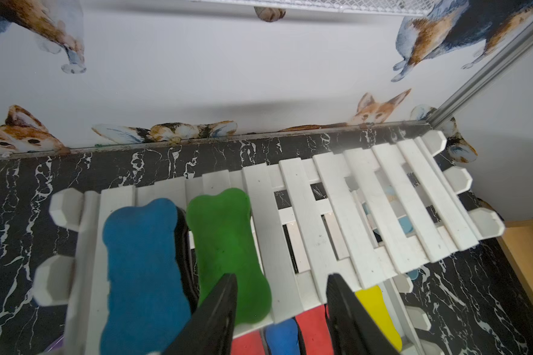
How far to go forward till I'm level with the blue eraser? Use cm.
0.8 cm

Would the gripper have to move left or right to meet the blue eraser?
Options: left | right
left

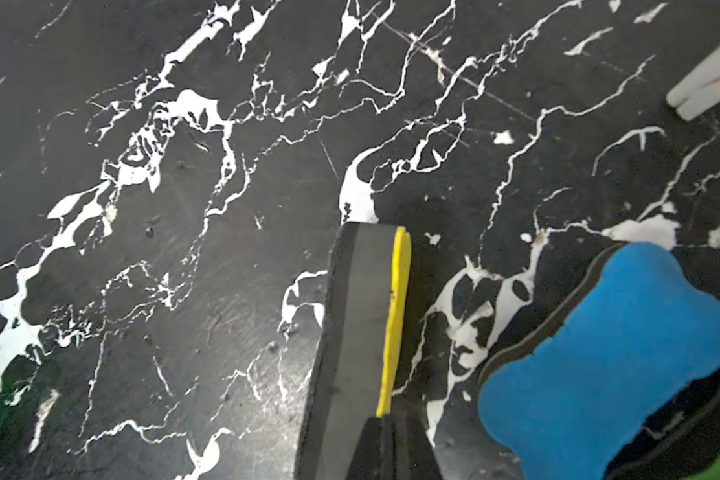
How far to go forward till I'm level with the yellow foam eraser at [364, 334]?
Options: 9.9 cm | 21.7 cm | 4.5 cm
4.5 cm

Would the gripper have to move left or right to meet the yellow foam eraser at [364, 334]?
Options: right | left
left

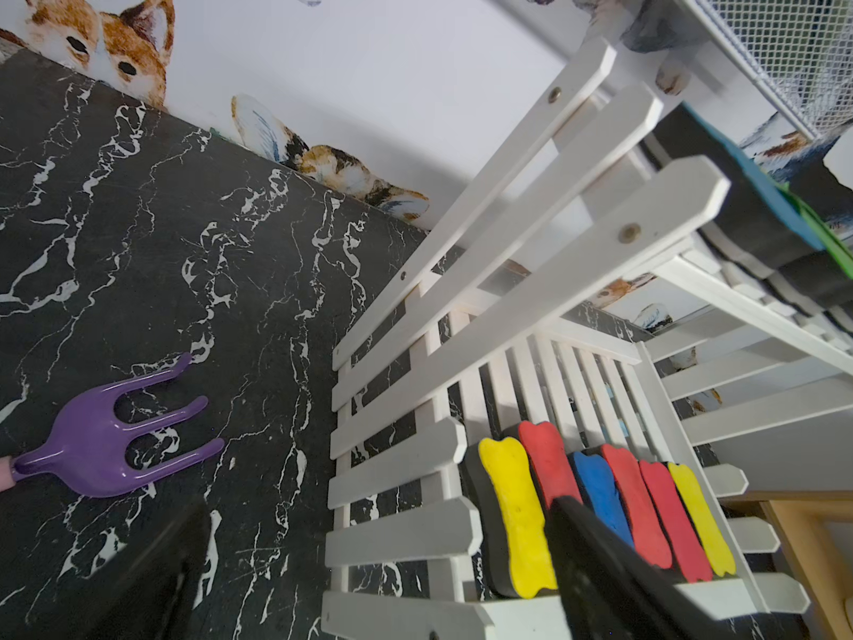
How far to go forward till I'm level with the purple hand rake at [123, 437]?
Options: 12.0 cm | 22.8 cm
12.0 cm

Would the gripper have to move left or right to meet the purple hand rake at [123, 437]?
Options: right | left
left

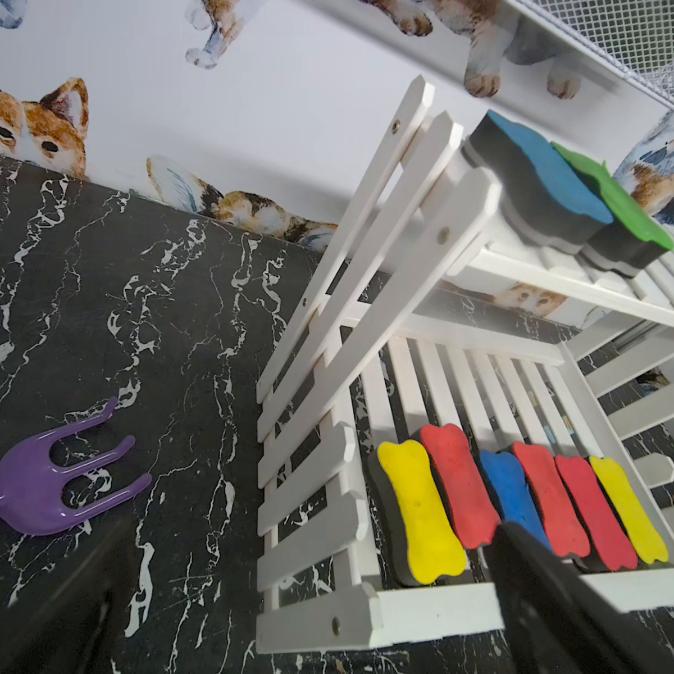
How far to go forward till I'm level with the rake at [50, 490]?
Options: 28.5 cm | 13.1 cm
13.1 cm

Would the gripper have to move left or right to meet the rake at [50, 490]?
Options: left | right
left

